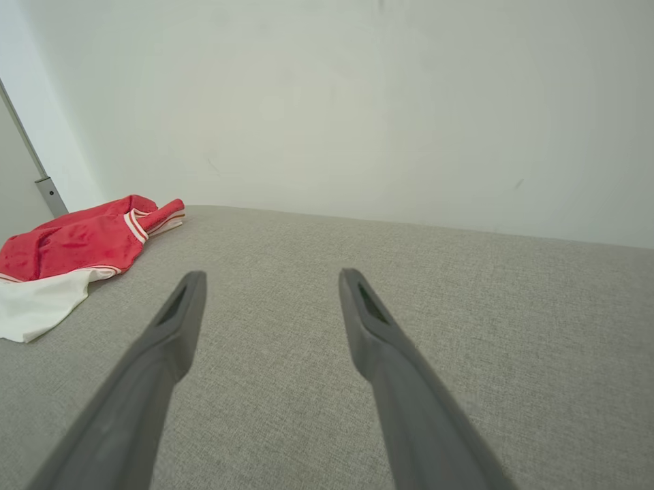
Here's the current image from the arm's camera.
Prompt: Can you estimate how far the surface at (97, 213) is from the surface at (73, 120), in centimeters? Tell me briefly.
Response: Close to 69.2 cm.

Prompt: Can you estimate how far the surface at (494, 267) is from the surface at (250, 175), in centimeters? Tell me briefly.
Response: Close to 53.6 cm.

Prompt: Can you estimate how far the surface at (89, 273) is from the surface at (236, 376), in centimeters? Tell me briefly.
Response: Close to 23.5 cm.

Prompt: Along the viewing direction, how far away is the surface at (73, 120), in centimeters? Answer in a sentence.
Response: The surface at (73, 120) sits about 93.7 cm away.

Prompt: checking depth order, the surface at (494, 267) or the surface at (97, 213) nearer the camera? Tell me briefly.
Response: the surface at (494, 267)

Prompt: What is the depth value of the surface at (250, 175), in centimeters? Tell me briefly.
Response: 70.8 cm or so.

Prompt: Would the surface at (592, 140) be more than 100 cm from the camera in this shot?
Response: No.

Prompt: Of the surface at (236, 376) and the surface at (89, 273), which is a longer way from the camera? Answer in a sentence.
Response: The surface at (89, 273) lies farther out.

